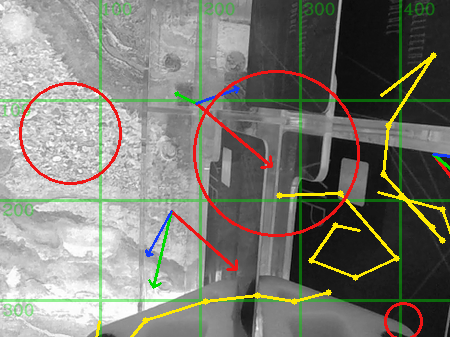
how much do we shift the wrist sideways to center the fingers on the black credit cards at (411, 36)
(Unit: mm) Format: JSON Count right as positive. {"right_mm": 35}
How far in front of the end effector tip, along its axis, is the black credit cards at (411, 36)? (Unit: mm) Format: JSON {"value_mm": 12}
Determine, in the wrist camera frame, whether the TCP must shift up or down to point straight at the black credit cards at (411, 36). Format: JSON {"value": "up"}
